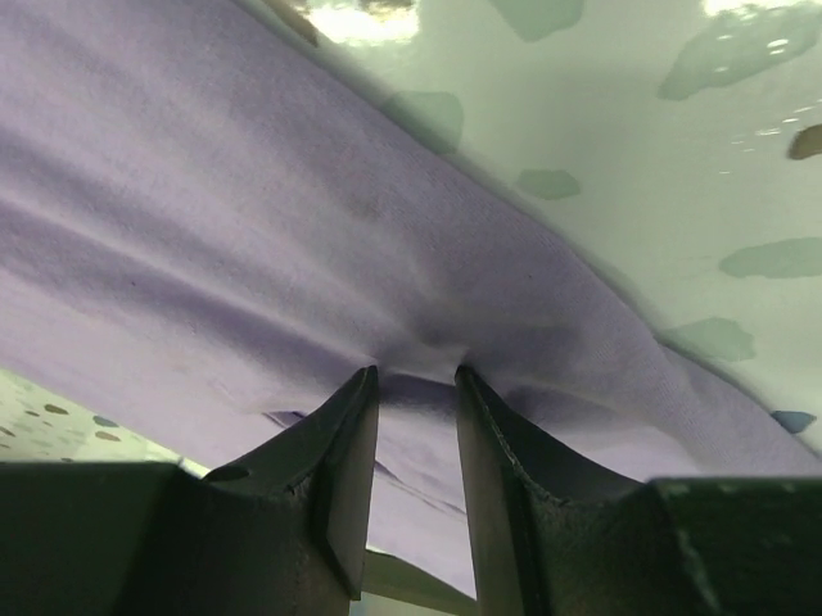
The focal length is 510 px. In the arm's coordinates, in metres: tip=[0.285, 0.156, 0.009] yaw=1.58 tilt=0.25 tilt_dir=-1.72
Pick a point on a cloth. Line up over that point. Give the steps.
Cloth: at (226, 238)
Spot straight below the gripper: (416, 376)
Offset right in the picture: about -0.050 m
Offset up in the picture: about 0.041 m
Picture right, in the arm's axes = (cos(yaw), sin(yaw)) = (cos(1.58), sin(1.58)) = (-0.009, 1.000)
Picture up, in the arm's axes = (-sin(yaw), cos(yaw)) = (-1.000, -0.009)
Move = offset right * picture right + offset up * picture up = -0.050 * (-0.009, 1.000) + 0.041 * (-1.000, -0.009) = (-0.041, -0.050) m
Goal = tip + move = (0.285, 0.156) + (-0.041, -0.050) = (0.244, 0.106) m
Length of the move = sqrt((-0.041)^2 + (-0.050)^2) = 0.065 m
Already lined up (within 0.02 m)? 0.065 >= 0.02, so no
